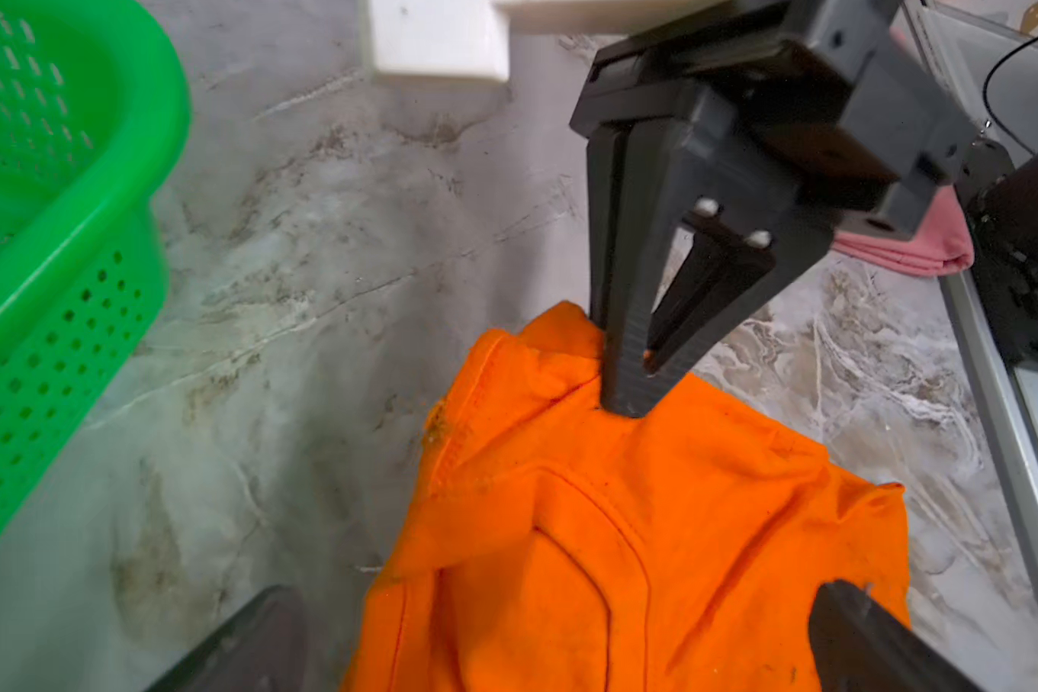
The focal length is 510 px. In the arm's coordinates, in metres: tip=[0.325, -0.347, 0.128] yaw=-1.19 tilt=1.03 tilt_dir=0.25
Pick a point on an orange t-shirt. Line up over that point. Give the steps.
Orange t-shirt: pixel (615, 557)
Going straight down, the gripper lands at: (519, 621)
Gap right in the image ≈ 0.029 m
Gap up in the image ≈ 0.016 m
Image right, in the arm's axes = (cos(yaw), sin(yaw)) = (cos(-1.19), sin(-1.19)) = (0.372, -0.928)
Image up, in the arm's axes = (-sin(yaw), cos(yaw)) = (0.928, 0.372)
Move = gap right × image right + gap up × image up = 0.029 × (0.372, -0.928) + 0.016 × (0.928, 0.372) = (0.026, -0.021) m
Goal = tip + move = (0.325, -0.347) + (0.026, -0.021) = (0.351, -0.368) m
Distance to move = √(0.026² + (-0.021)²) = 0.033 m
Lined up already (within 0.02 m)? 0.033 ≥ 0.02, so no
